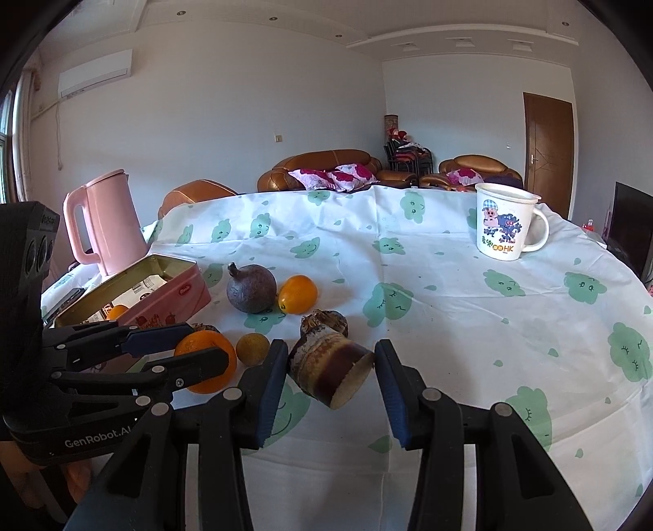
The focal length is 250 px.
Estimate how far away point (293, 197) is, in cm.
46.1
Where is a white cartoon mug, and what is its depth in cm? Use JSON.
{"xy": [506, 209], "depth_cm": 25.8}
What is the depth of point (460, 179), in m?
2.849
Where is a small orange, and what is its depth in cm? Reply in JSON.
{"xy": [298, 293], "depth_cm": 22.6}
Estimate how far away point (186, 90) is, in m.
1.677
